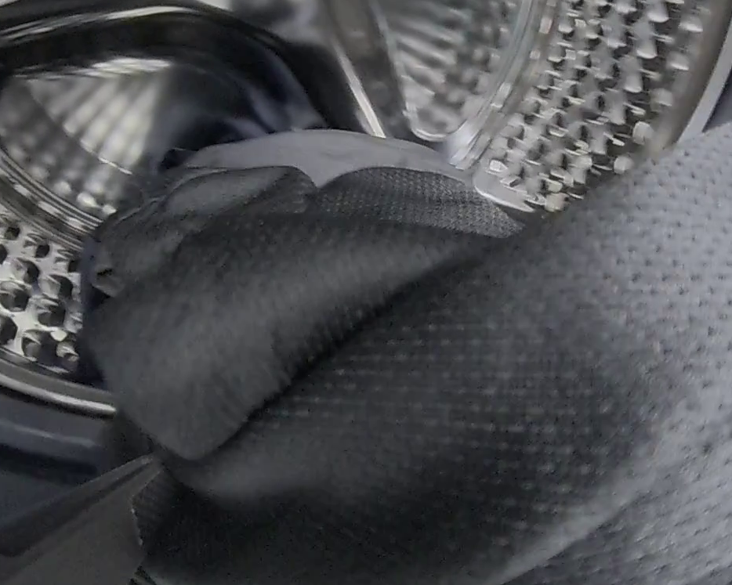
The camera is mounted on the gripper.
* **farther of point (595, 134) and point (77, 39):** point (595, 134)
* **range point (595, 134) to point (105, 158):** 0.38 metres
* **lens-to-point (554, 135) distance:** 0.30 metres
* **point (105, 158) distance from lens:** 0.28 metres
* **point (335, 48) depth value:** 0.25 metres
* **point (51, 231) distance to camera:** 0.27 metres
